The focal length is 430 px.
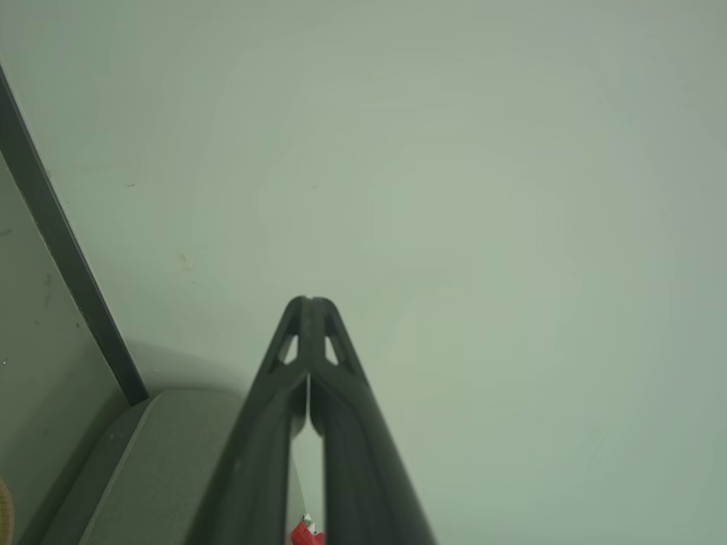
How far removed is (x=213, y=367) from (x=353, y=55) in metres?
0.582

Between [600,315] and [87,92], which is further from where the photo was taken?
[600,315]

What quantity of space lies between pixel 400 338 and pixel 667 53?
1.644 feet

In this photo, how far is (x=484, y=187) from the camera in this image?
0.594m

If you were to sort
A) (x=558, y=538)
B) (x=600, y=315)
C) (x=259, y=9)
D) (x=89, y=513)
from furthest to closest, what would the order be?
(x=558, y=538)
(x=600, y=315)
(x=89, y=513)
(x=259, y=9)

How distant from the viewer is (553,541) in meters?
1.027

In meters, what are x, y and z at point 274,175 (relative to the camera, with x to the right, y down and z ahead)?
(-0.123, -0.135, 0.584)

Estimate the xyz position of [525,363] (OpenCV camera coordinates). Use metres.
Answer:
(0.275, 0.156, 0.748)

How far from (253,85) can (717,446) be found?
102.3 centimetres

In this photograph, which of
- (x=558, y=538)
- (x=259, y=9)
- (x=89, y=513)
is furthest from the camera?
(x=558, y=538)

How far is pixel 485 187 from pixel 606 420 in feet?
1.716

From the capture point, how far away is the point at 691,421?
31.14 inches

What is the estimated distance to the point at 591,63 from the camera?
518 mm

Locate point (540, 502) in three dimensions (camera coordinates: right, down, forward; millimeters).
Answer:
(394, 512, 946)

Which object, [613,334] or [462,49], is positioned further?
[613,334]

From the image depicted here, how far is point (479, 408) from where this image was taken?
2.658ft

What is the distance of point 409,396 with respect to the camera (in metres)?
0.800

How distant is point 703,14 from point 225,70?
53.5 centimetres

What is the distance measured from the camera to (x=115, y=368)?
2.559ft

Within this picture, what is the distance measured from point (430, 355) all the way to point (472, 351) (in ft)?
0.231

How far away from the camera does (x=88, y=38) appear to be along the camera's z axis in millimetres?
489

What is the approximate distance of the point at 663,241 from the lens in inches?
24.58

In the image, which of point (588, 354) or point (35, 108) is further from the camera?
point (588, 354)
